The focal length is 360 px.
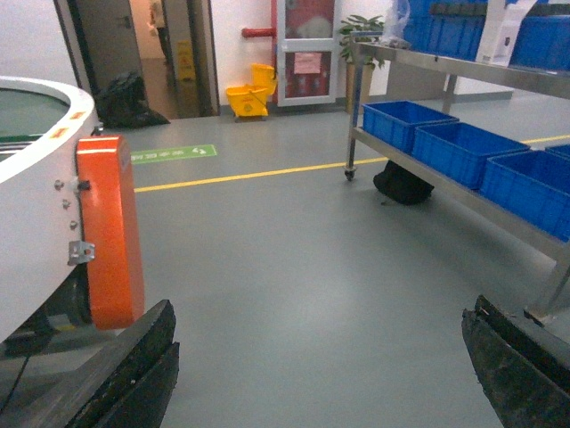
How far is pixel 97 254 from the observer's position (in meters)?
0.779

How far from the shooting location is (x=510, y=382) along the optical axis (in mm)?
85

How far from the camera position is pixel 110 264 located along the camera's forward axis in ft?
2.576

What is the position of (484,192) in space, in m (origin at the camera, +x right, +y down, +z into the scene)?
(0.813, -0.129, 1.513)

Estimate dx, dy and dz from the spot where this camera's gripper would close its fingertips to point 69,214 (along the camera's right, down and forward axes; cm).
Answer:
(-46.1, -3.9, 63.3)

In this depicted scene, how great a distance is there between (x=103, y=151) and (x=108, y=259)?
0.237m

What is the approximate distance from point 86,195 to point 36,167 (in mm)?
132

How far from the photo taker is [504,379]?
0.087 meters

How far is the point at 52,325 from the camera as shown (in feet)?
2.580

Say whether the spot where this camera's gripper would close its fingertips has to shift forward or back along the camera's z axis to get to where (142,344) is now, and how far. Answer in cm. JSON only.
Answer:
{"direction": "back", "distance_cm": 1.9}

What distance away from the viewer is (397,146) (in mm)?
1993

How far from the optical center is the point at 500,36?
1385 millimetres

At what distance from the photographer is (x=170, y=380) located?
12.2 centimetres

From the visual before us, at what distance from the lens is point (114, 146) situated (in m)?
0.798

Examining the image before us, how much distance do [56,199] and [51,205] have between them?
0.020 m

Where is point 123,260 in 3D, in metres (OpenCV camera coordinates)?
(-0.370, 0.084, 0.792)

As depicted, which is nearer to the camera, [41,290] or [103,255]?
[41,290]

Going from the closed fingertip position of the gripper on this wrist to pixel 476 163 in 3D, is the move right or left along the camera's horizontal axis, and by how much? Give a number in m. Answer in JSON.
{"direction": "right", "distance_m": 0.778}

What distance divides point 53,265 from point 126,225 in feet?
0.548

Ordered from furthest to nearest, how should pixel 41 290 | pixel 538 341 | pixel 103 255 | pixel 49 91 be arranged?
pixel 49 91 → pixel 103 255 → pixel 41 290 → pixel 538 341

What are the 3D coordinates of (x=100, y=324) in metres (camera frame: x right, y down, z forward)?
(-0.417, 0.222, 0.783)

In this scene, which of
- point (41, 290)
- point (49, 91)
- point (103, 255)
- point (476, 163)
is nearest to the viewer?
point (41, 290)

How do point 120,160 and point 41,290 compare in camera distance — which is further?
point 120,160

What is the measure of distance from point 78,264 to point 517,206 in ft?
4.806

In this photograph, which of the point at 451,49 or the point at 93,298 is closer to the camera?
the point at 93,298

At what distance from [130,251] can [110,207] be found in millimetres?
111

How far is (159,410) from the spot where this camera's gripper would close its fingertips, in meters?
0.067
